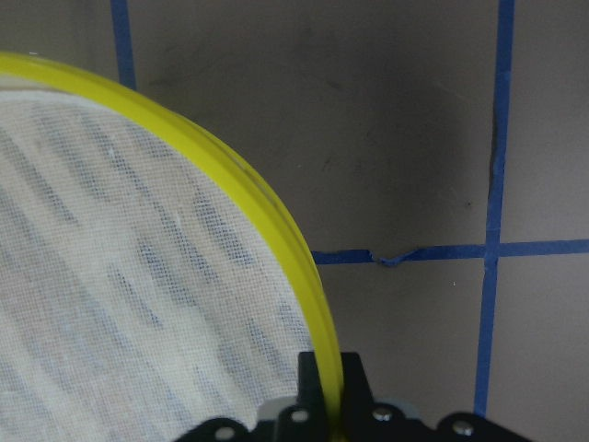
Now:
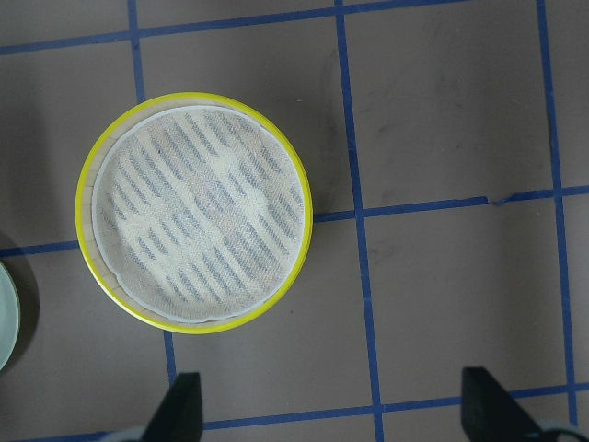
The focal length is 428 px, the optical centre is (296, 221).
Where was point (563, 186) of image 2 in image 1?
[502, 241]
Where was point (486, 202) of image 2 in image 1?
[369, 259]
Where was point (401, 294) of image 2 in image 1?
hidden
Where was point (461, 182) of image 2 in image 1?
[329, 224]
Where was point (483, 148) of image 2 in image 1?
[372, 167]
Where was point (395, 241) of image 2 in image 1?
hidden
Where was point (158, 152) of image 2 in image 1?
out of view
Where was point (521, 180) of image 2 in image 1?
[432, 226]
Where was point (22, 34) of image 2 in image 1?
out of view
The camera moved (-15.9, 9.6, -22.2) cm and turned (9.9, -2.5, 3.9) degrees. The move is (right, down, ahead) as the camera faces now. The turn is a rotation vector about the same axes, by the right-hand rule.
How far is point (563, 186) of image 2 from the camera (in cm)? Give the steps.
Same point in image 1: (502, 241)
Lens distortion: small
With the camera's turn undone = (502, 241) rotated by (-9.9, 2.5, -3.9) degrees = (534, 302)
Parallax in y = 302 − 186 = 116 px
Pixels from centre = 302 − 221 = 81 px
Depth = (focal length × move down − pixels from centre × move ahead) ÷ parallax = (428 × 9.6 − 81 × (-22.2)) ÷ 116 = (4108.8 − (-1798.2)) ÷ 116 = 5907 ÷ 116 = 50.9 cm
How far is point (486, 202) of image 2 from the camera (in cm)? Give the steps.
Same point in image 1: (369, 259)
Lens distortion: small
With the camera's turn undone = (369, 259) rotated by (-9.9, 2.5, -3.9) degrees = (396, 330)
Parallax in y = 330 − 202 = 128 px
Pixels from centre = 330 − 221 = 109 px
Depth = (focal length × move down − pixels from centre × move ahead) ÷ parallax = (428 × 9.6 − 109 × (-22.2)) ÷ 128 = (4108.8 − (-2419.8)) ÷ 128 = 6528.6 ÷ 128 = 51.0 cm
